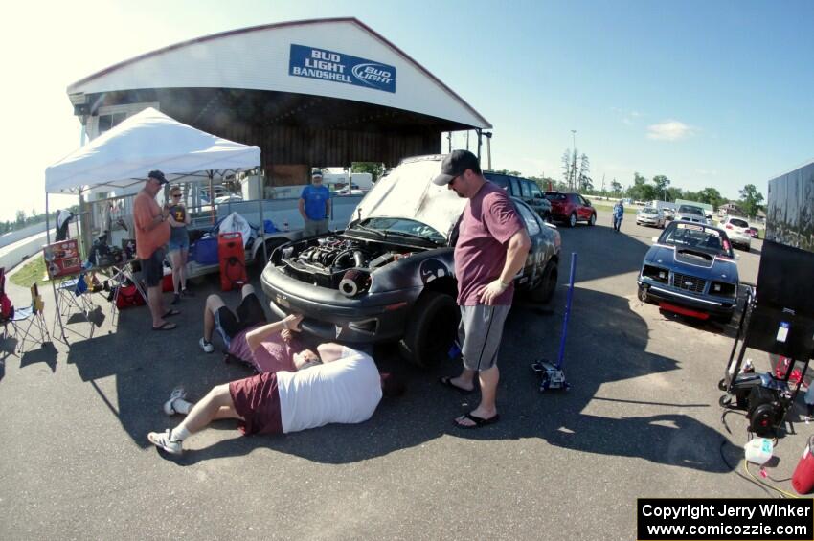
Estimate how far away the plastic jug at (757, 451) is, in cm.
282.6
